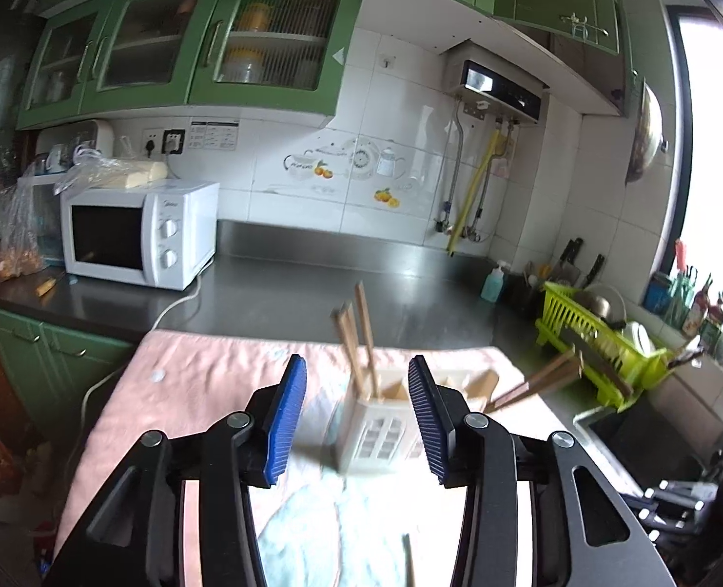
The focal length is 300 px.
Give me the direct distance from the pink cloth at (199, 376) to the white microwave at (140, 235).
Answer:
40.8cm.
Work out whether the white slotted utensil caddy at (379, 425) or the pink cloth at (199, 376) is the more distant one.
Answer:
The pink cloth.
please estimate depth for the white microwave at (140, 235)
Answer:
56.9cm.
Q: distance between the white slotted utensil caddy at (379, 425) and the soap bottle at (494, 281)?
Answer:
93.3cm.
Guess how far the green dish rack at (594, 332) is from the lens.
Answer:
61.9cm.
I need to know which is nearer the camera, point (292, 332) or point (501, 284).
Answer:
Point (292, 332).
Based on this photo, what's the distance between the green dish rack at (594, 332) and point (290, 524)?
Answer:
79.8cm.
